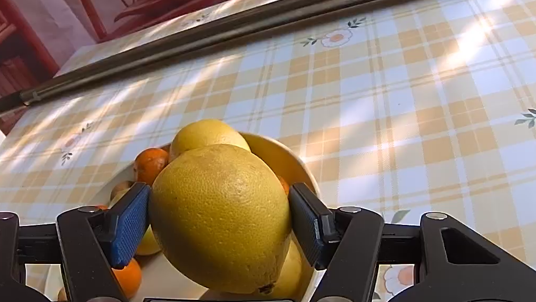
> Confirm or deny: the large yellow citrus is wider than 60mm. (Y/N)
N
